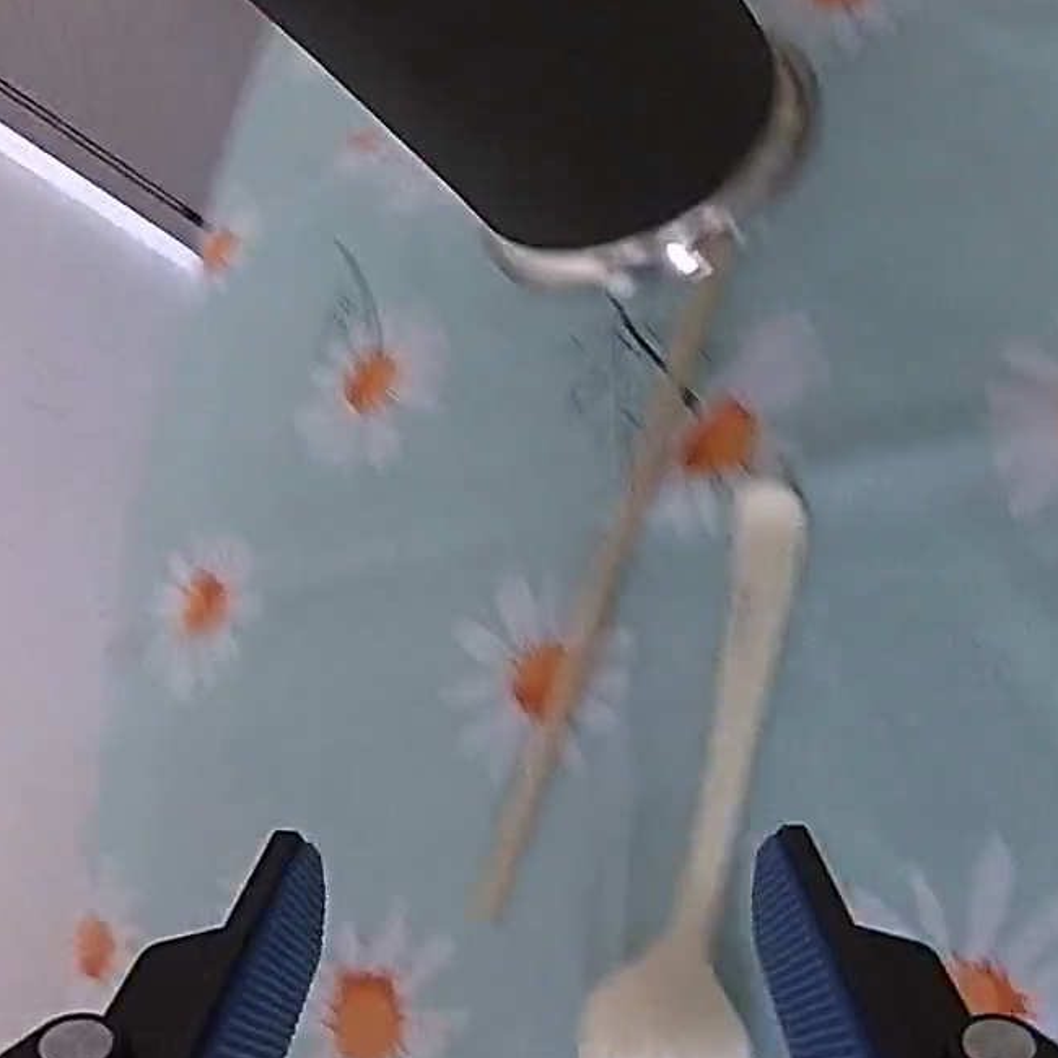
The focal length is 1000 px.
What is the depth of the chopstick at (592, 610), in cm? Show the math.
True size ≈ 18.8 cm
Endpoints: (479, 918), (719, 267)
Size in pixels = √((719 - 479)² + (918 - 267)²) = 694 px
Distance from the camera = focal length × true size / size in pixels = 1000 × 18.8 / 694 = 27.1 cm
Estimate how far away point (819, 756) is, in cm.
21.2
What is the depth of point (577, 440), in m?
0.277
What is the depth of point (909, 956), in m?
0.090
